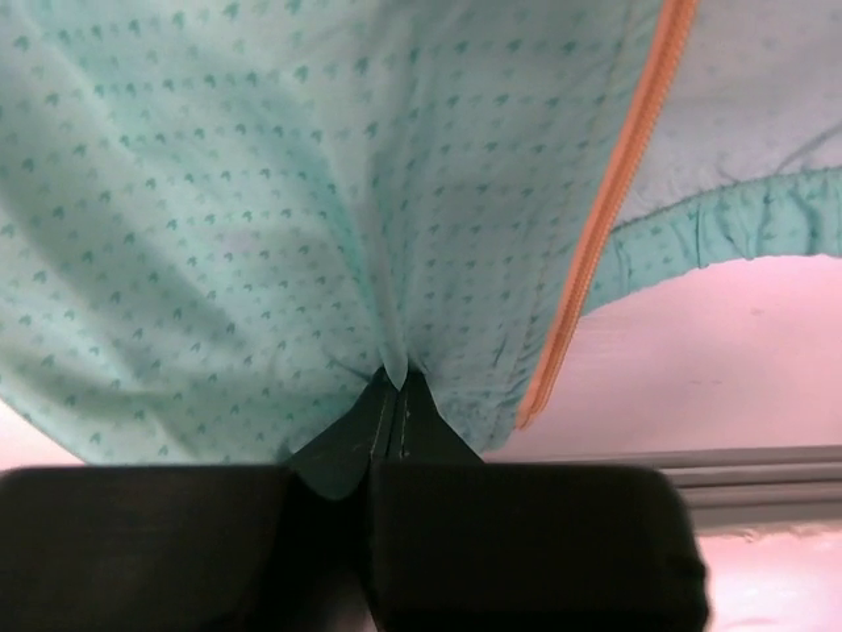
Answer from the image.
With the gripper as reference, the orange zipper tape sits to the right.
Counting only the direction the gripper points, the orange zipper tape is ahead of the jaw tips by 3 cm.
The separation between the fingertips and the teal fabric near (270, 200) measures 6 cm.
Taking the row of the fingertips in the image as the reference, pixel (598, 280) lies above it.
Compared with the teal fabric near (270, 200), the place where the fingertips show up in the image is lower.
